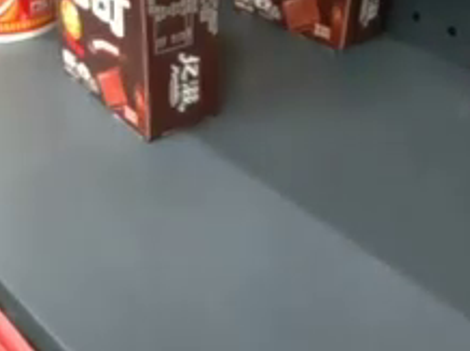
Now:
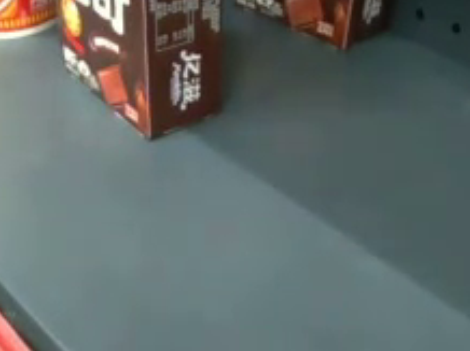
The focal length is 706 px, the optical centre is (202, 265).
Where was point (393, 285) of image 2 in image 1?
[390, 284]
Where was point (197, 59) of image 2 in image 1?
[195, 61]
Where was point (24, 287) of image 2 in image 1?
[25, 286]
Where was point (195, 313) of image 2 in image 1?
[195, 313]
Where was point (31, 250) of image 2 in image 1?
[32, 251]
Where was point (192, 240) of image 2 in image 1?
[192, 240]
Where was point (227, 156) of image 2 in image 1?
[226, 157]
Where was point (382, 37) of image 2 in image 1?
[379, 39]
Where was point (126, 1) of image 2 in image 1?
[125, 4]
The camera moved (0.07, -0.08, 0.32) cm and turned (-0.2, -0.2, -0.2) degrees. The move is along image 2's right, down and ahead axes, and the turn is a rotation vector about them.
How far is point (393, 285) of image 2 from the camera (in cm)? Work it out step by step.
Same point in image 1: (390, 284)
Lens distortion: small
Without the rotation = (390, 284) rotated by (0.2, 0.2, 0.2) degrees = (393, 282)
Disparity in y = 282 - 285 = -3 px, too small to triangulate
Depth by eye ≈ 28.5 cm
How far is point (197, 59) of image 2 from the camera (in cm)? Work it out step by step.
Same point in image 1: (195, 61)
Lens distortion: small
Without the rotation = (195, 61) rotated by (0.2, 0.2, 0.2) degrees = (198, 58)
Disparity in x = 198 - 197 = 1 px, too small to triangulate
Depth by eye ≈ 35.3 cm
